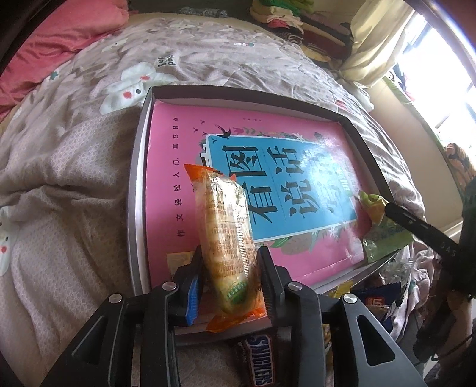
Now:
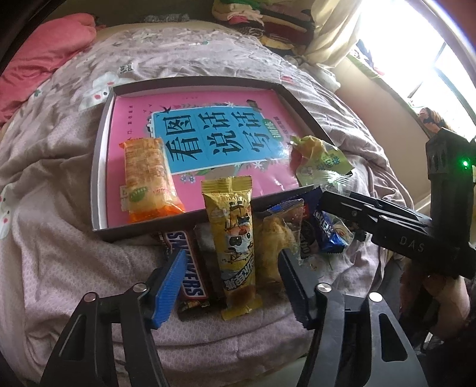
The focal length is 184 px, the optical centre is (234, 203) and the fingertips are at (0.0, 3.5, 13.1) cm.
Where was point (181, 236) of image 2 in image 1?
[264, 341]
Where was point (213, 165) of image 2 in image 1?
[290, 233]
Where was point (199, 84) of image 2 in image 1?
[263, 102]
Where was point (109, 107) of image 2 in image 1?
[145, 115]
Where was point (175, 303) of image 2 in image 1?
out of view
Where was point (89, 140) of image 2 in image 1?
[117, 171]
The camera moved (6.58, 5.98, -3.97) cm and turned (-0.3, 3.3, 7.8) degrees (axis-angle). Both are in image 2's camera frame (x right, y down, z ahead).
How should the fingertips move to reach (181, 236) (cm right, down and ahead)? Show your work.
In image 1: (264, 341)
Lens distortion: too large to triangulate
Depth: about 13.5 cm
Right of the camera = (x - centre x) * depth / focal length = (181 - 234) * 13.5 / 184 = -3.9 cm
Down from the camera = (y - centre y) * depth / focal length = (236 - 203) * 13.5 / 184 = 2.4 cm
Offset = (right, down, depth) - fingertips = (-3.9, 2.4, 13.5) - (0.0, 3.5, 13.1) = (-3.9, -1.1, 0.4) cm
Would closing now pinch that exact spot? maybe
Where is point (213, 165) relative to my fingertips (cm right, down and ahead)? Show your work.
In image 1: (290, 233)
Lens distortion: small
With the camera's turn undone = (290, 233) rotated by (0.3, -3.3, -7.8) degrees = (282, 225)
Disparity in x = 282 - 213 = 69 px
Pixels from centre = 282 - 234 = 48 px
Depth = (focal length * move right - pixels from centre * move ahead) / disparity = (184 * 6.58 - 48 * (-3.97)) / 69 = (1210.72 - (-190.56)) / 69 = 1401.28 / 69 = 20.3 cm
Right of the camera = (x - centre x) * depth / focal length = (213 - 234) * 20.3 / 184 = -2.3 cm
Down from the camera = (y - centre y) * depth / focal length = (165 - 203) * 20.3 / 184 = -4.2 cm
Offset = (right, down, depth) - fingertips = (-2.3, -4.2, 20.3) - (0.0, 3.5, 13.1) = (-2.3, -7.7, 7.2) cm
Would closing now pinch that exact spot? no
